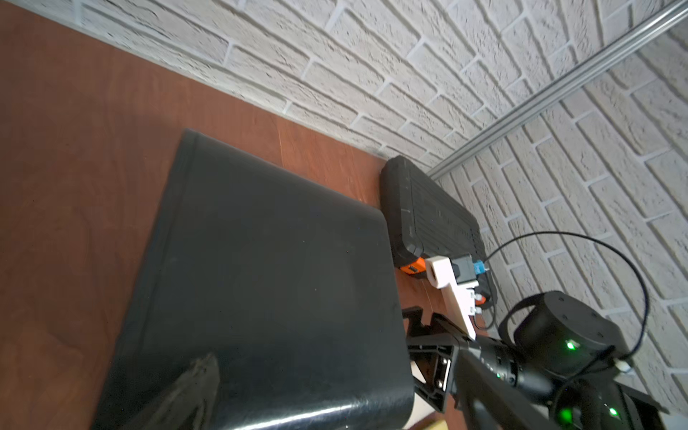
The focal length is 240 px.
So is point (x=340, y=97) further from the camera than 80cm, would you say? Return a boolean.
False
